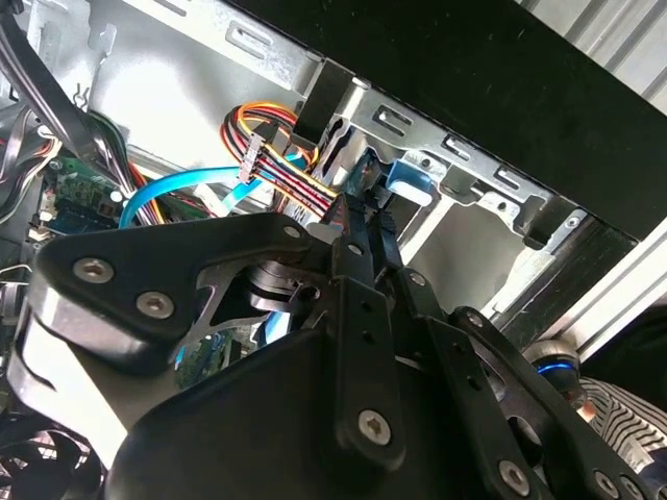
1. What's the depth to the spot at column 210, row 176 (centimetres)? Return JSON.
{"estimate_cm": 18.7}
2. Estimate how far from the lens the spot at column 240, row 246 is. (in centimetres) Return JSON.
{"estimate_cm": 9.5}
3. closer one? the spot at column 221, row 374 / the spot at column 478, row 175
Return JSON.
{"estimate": "spot at column 221, row 374"}
